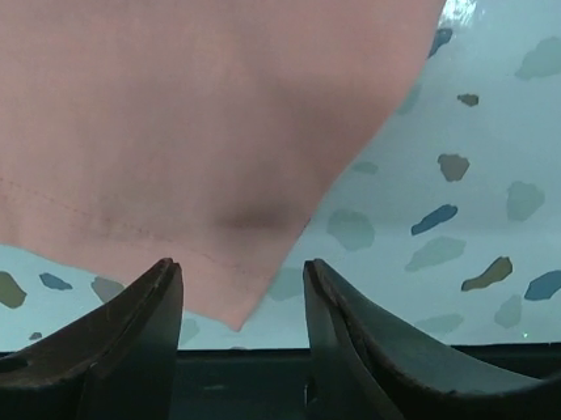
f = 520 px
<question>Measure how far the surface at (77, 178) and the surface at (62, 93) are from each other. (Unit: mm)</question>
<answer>28 millimetres</answer>
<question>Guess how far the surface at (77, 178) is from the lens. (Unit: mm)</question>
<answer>160 millimetres</answer>
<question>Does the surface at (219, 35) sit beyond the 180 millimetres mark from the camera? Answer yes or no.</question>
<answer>No</answer>
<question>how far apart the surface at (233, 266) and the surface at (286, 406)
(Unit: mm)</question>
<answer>79 millimetres</answer>
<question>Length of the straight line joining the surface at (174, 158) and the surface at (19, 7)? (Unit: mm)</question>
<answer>59 millimetres</answer>
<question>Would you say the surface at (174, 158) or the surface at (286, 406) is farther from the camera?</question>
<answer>The surface at (286, 406)</answer>
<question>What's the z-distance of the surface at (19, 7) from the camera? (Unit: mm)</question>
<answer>130 millimetres</answer>
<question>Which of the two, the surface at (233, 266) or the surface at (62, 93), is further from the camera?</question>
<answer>The surface at (233, 266)</answer>
